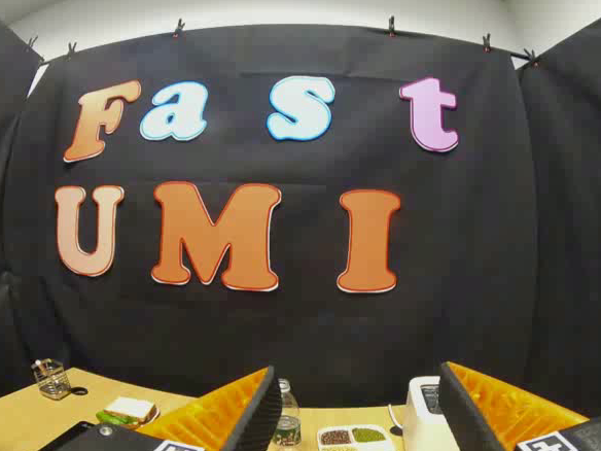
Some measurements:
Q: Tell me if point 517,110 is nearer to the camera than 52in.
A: Yes.
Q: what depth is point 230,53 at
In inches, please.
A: The camera is 36.0in from point 230,53.
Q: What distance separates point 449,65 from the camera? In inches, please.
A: 37.5in, roughly.
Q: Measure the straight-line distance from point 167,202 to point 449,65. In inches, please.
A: I'd say 41.3in.
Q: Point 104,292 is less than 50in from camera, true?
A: Yes.
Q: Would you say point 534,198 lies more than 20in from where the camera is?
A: Yes.
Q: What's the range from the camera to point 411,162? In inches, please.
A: Its depth is about 35.2in.
